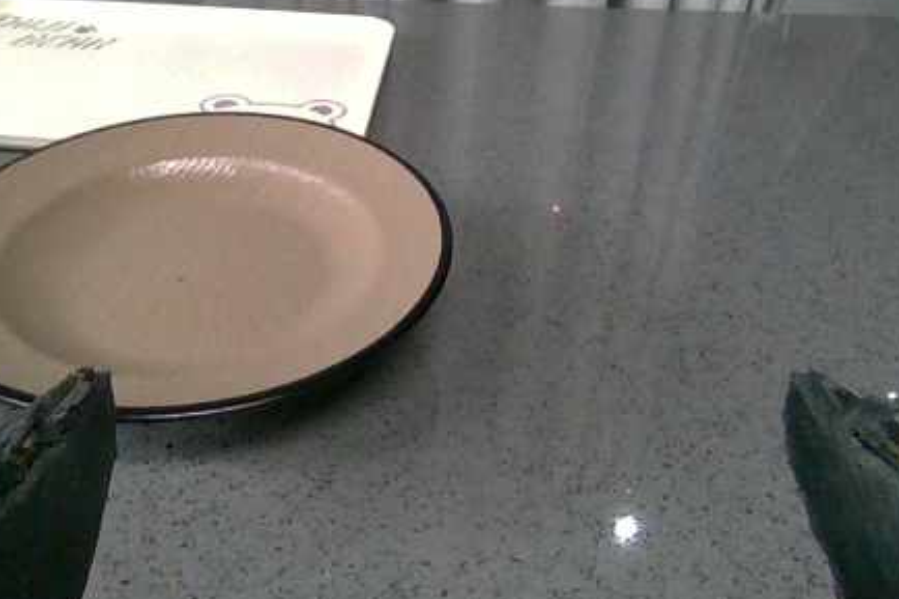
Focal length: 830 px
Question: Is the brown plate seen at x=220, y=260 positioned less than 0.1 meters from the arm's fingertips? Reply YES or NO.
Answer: NO

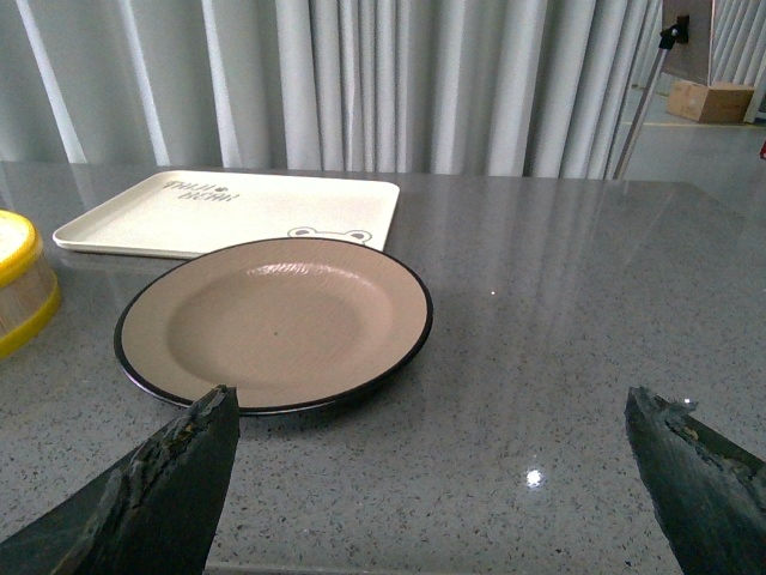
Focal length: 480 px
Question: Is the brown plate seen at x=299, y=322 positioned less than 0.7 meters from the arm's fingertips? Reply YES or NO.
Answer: YES

